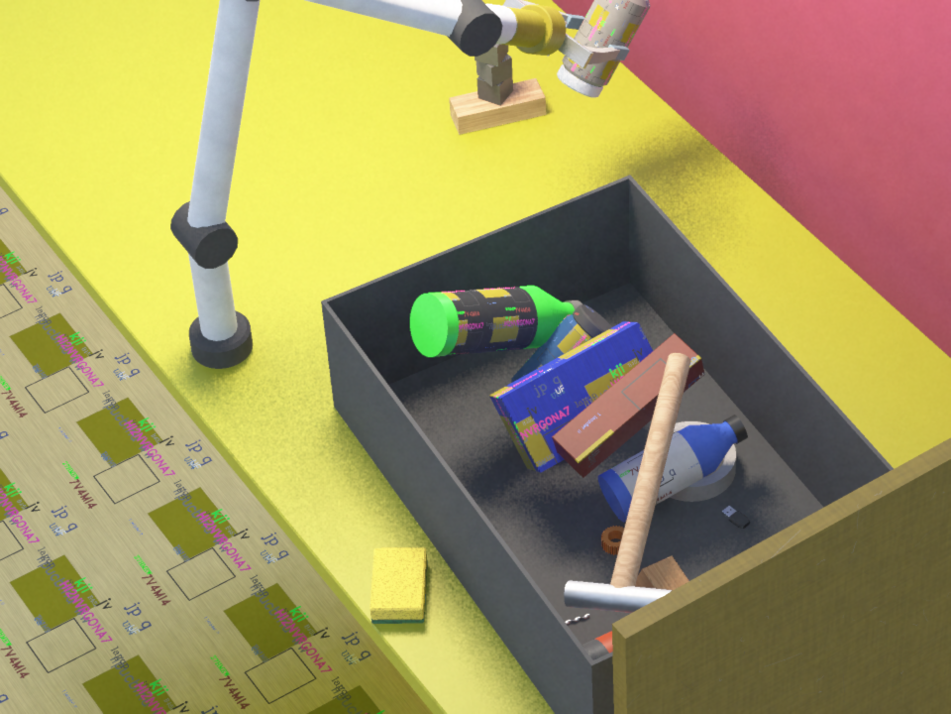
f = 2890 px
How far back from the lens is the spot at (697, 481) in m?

around 3.20 m

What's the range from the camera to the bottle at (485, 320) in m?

around 3.16 m

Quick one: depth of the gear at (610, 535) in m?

around 3.17 m

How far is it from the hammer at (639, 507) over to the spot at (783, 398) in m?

around 0.28 m

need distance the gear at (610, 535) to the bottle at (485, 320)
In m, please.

around 0.27 m

